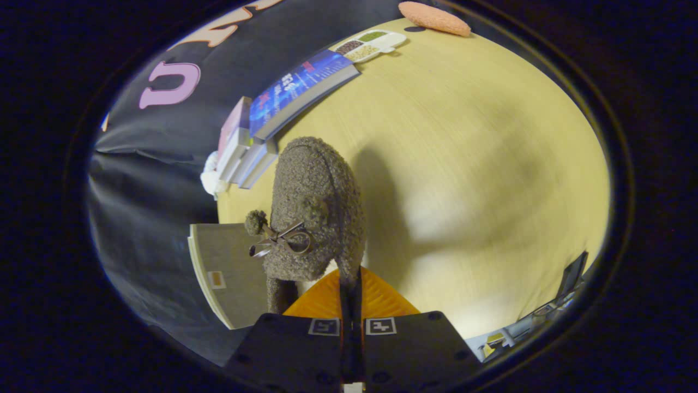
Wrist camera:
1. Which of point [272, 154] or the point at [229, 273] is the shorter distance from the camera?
The point at [229, 273], by the look of it.
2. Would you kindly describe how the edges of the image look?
Dark, with a curved fisheye border.
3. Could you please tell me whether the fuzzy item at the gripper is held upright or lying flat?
It is upright.
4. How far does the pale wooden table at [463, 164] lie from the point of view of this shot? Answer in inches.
That's 6.7 inches.
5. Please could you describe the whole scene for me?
A wrist or gripper camera looks through a fisheye lens at a pale wooden surface, with a fuzzy grey-brown shoe-like item with a bow and pom-poms at the gripper. To the left are a blue printed box or book and other pale items, next to a black covering with large letters on it. A pinkish-orange oval object and a pale sectioned item sit near the top, and some small items are at the lower right.
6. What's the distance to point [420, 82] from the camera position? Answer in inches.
Estimated at 7.7 inches.
